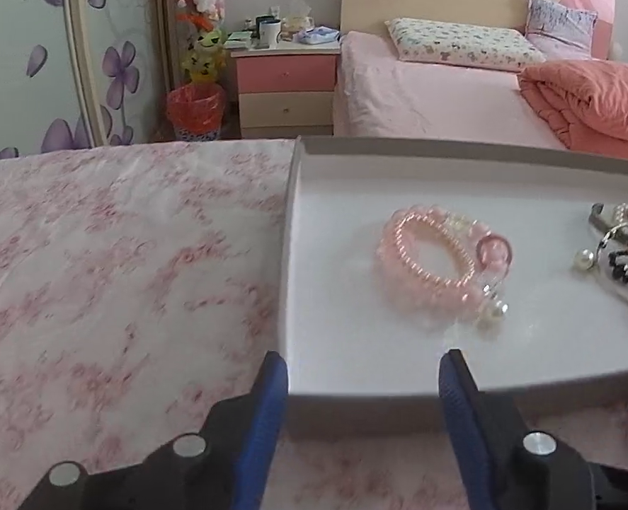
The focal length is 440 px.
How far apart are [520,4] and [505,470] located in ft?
7.639

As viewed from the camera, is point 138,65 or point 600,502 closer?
point 600,502

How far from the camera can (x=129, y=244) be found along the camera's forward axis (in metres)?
0.266

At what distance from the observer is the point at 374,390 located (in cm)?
18.4

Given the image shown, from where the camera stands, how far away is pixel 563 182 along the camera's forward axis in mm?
306

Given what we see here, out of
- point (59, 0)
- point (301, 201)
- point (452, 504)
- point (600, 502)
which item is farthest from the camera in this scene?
point (59, 0)

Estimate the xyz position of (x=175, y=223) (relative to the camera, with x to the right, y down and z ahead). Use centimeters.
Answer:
(-9.3, -2.1, 28.2)

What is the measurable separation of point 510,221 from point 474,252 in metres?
0.059

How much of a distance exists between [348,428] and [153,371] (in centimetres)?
9.7

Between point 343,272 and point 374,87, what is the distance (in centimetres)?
124.7

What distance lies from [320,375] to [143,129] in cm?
190.2

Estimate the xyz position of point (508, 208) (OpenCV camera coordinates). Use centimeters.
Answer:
(13.9, -3.4, 28.9)

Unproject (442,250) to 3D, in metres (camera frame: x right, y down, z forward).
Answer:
(0.076, -0.003, 0.252)

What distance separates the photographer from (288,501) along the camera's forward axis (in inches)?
5.77

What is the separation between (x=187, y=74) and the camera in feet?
6.329

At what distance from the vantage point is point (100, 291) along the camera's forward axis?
23.3cm

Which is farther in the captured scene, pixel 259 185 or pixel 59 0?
pixel 59 0

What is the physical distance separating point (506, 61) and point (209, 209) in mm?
1671

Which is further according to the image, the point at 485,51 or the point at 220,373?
the point at 485,51

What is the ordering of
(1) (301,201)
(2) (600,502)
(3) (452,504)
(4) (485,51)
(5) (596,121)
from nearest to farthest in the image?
(2) (600,502)
(3) (452,504)
(1) (301,201)
(5) (596,121)
(4) (485,51)

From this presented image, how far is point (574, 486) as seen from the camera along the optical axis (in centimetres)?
5.7

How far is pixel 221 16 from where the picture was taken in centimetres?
177.9

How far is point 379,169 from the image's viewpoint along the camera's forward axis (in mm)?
308
